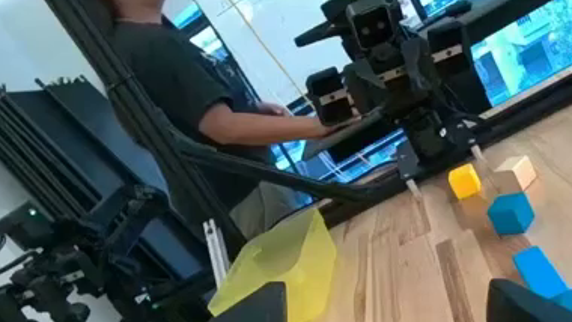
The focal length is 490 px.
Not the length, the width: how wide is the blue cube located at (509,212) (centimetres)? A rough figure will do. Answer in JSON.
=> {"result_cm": 4}
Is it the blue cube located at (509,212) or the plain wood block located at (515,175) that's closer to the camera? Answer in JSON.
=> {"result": "blue cube"}
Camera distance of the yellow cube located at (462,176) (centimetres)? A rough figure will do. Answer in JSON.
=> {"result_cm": 61}
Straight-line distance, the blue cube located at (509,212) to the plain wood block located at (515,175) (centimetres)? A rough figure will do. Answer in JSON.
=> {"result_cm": 9}
